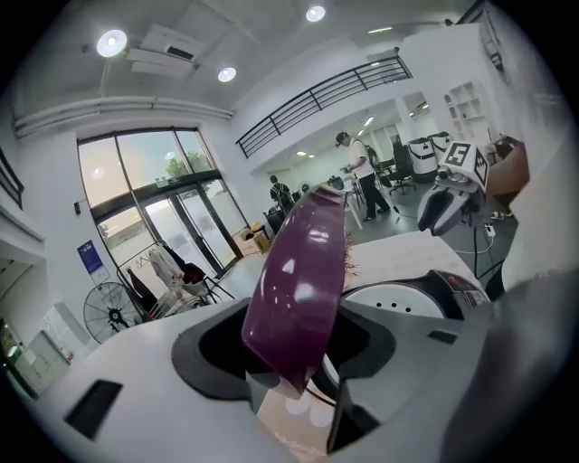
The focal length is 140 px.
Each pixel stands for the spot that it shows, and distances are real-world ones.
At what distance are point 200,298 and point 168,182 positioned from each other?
2.70 m

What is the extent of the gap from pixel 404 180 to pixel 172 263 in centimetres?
548.3

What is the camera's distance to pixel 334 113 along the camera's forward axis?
322.8 cm

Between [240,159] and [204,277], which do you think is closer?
[204,277]

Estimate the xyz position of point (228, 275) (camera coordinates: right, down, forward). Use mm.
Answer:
(-1483, 1120, 3274)

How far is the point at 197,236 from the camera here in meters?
2.97

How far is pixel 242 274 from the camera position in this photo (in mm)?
2982

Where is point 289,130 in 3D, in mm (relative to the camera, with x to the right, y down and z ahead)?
(94, -3341, 3895)

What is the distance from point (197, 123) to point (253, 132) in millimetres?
1976

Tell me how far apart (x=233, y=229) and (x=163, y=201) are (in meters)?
2.06

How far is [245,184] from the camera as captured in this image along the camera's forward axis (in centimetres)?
458.8

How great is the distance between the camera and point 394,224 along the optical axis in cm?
193.1

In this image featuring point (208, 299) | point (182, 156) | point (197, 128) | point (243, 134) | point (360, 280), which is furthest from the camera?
point (243, 134)

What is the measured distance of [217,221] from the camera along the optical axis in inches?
139.67

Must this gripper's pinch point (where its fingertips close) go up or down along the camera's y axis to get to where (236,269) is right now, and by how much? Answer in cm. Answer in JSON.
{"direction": "down", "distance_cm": 92.7}

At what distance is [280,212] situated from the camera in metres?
4.36

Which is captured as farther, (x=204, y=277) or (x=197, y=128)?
(x=197, y=128)

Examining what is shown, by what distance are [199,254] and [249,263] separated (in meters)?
1.23

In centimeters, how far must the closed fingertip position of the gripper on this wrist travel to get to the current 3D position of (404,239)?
76.1

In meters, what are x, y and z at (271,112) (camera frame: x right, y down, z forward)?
(-0.480, -4.017, 3.713)

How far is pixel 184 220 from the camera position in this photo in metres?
2.77

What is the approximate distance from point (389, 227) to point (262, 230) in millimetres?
3167

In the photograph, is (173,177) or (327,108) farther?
(327,108)

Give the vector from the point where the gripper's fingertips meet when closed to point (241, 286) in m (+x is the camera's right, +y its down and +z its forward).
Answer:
(-0.913, 1.041, 2.459)

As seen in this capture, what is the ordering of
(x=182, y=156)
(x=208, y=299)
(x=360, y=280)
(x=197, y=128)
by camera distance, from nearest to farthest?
(x=360, y=280) → (x=208, y=299) → (x=182, y=156) → (x=197, y=128)

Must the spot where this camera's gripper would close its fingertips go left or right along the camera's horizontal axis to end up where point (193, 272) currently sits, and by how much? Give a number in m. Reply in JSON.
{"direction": "left", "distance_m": 1.778}

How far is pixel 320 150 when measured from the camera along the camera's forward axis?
514.1 centimetres
